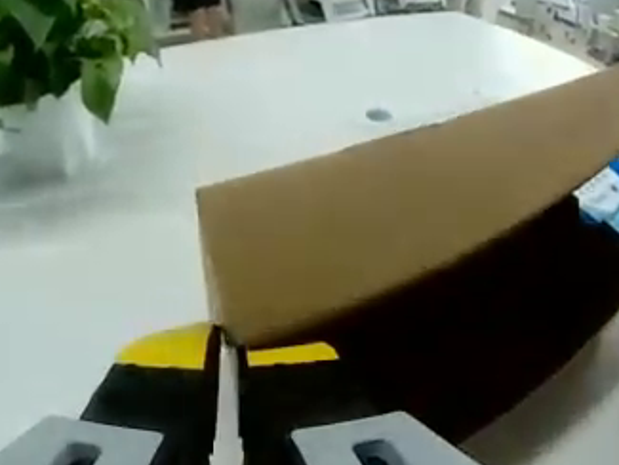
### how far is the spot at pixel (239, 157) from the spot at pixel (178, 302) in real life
About 24.1 centimeters.

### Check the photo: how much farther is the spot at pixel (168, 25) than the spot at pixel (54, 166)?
About 224.5 centimeters.

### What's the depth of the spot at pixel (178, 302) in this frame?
About 33.6 centimeters.

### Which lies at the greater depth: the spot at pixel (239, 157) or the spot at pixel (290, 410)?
The spot at pixel (239, 157).

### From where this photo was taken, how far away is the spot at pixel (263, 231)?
About 12.0 centimeters.

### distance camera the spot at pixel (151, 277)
About 35.6 centimeters.

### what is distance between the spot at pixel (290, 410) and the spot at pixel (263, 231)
About 5.9 centimeters.

